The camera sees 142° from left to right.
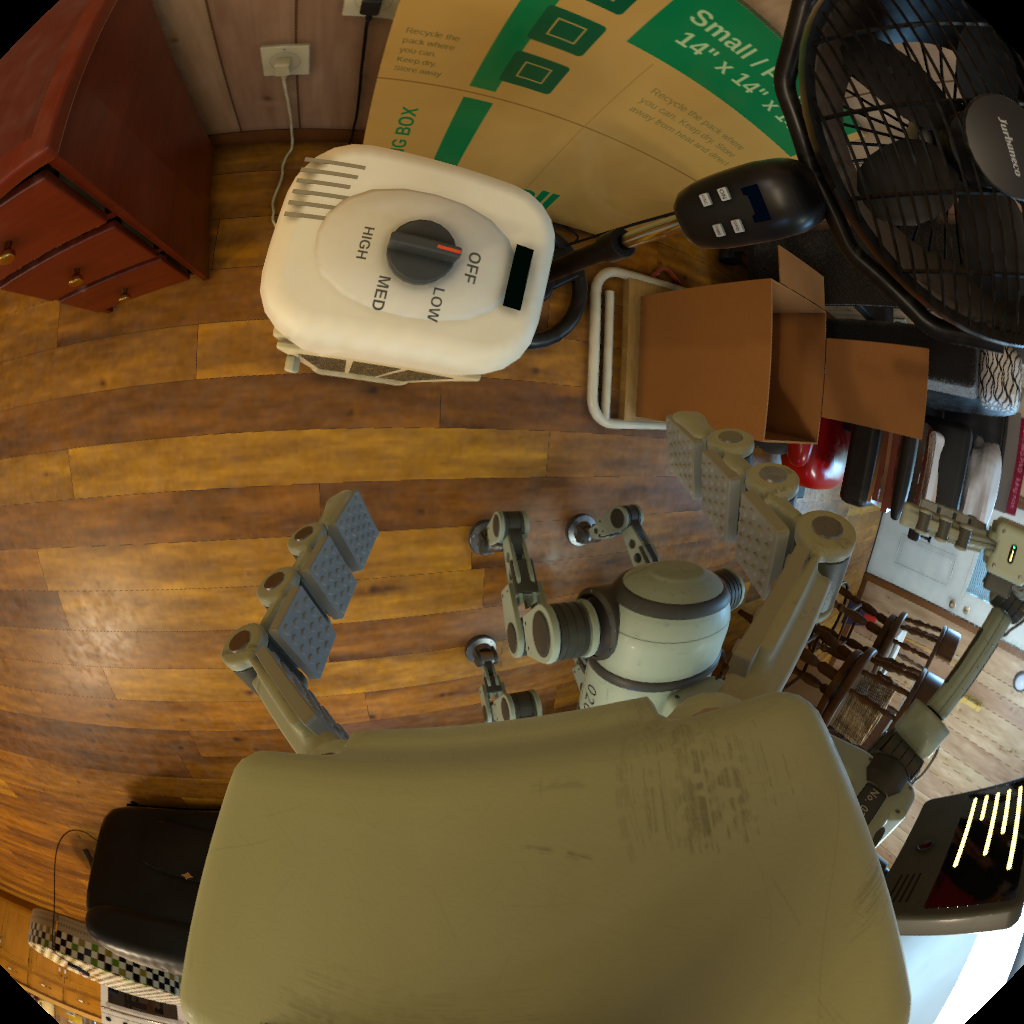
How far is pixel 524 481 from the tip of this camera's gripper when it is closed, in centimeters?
89.1

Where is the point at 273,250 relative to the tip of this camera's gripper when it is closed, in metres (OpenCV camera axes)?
(-0.157, -0.159, 0.051)

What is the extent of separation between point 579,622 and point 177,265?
3.000ft

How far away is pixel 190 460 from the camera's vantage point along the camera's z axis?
69.8 centimetres

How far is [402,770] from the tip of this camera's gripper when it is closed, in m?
0.12

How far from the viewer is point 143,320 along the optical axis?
1.832 feet

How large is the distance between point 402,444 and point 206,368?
0.48 m

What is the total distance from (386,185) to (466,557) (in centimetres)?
89.3

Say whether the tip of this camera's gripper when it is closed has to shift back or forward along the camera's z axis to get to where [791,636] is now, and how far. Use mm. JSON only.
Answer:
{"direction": "back", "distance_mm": 88}

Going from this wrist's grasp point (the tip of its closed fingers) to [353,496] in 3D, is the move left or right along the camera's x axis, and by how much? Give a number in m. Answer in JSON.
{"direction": "left", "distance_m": 0.059}

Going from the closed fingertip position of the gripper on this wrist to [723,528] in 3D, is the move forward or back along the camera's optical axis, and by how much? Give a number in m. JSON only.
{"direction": "back", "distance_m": 0.042}

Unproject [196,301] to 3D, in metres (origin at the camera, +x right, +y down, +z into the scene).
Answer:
(-0.661, -0.441, 0.604)

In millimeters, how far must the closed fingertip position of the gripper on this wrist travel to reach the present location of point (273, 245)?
231

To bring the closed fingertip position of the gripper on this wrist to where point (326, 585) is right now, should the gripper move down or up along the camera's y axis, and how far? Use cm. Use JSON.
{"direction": "down", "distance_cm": 3.6}

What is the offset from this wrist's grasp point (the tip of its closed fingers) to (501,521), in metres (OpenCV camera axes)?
(-0.021, 0.032, 0.664)

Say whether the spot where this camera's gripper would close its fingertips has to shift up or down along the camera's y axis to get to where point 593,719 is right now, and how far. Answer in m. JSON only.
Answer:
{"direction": "down", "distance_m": 0.039}

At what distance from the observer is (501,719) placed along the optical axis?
828 millimetres

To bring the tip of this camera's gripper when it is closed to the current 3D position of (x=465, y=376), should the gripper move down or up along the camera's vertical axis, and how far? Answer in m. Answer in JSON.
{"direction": "up", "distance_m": 0.119}

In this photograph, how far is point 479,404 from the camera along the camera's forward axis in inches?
36.68

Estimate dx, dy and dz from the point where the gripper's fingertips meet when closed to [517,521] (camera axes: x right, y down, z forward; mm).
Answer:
(11, 32, 675)
